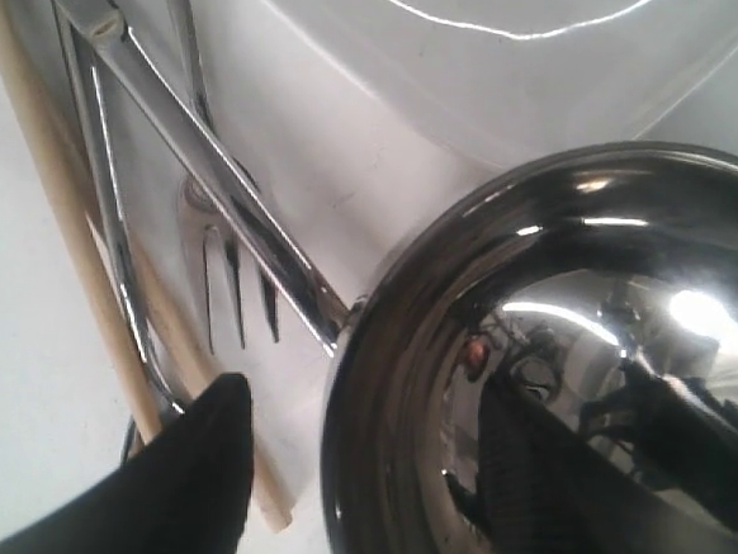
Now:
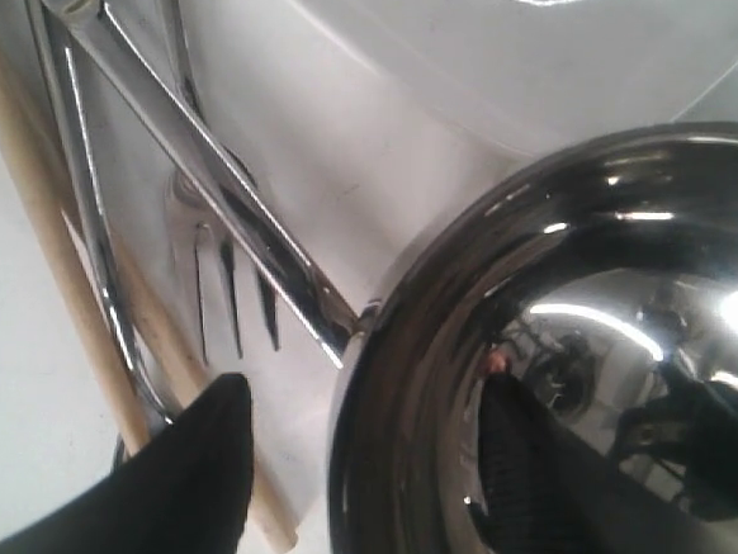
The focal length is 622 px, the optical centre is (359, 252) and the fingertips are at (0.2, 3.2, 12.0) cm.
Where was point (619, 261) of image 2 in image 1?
[580, 263]
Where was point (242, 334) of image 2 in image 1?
[245, 327]
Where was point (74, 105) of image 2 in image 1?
[98, 118]
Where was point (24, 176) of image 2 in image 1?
[53, 181]
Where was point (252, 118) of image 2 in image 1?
[259, 132]
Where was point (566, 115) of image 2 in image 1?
[539, 134]
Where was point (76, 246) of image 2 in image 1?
[97, 244]
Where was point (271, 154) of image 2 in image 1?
[276, 165]
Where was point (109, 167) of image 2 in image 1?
[129, 175]
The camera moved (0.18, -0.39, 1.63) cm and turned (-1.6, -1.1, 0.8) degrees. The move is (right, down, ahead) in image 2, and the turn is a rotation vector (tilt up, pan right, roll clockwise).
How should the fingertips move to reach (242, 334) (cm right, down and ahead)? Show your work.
Match in image 1: (245, 327)
Lens distortion: small
Corrected for the turn = (245, 327) rotated by (1.6, 1.1, -0.8) degrees = (259, 311)
Shift in y = 311 - 334 = -23 px
Pixels from centre = 311 - 252 = 59 px
Depth = (focal length * move down - pixels from centre * move ahead) / shift = (622 * (-0.39) - 59 * 1.63) / (-23) = (-242.58 - 96.17) / (-23) = -338.75 / (-23) = 14.7 cm
Right of the camera = (x - centre x) * depth / focal length = (242 - 359) * 14.7 / 622 = -2.8 cm
Down from the camera = (y - centre y) * depth / focal length = (334 - 252) * 14.7 / 622 = 1.9 cm
From the fingertips = (right, down, depth) - fingertips = (-2.8, 1.9, 14.7) - (0.2, 3.2, 12.0) = (-3.0, -1.3, 2.7) cm
Between the fingers? no
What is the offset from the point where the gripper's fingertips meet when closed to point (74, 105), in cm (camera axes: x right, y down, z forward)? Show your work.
Match in image 1: (98, 118)
Lens distortion: small
Corrected for the turn = (98, 118) rotated by (1.6, 1.1, -0.8) degrees = (108, 104)
Shift in x = 108 - 74 = 34 px
Pixels from centre = 108 - 359 = -251 px
Depth = (focal length * move right - pixels from centre * move ahead) / shift = (622 * 0.18 - (-251) * 1.63) / 34 = (111.96 - (-409.13)) / 34 = 521.09 / 34 = 15.3 cm
Right of the camera = (x - centre x) * depth / focal length = (74 - 359) * 15.3 / 622 = -7.0 cm
Down from the camera = (y - centre y) * depth / focal length = (105 - 252) * 15.3 / 622 = -3.6 cm
From the fingertips = (right, down, depth) - fingertips = (-7.0, -3.6, 15.3) - (0.2, 3.2, 12.0) = (-7.2, -6.8, 3.3) cm
Between the fingers? no
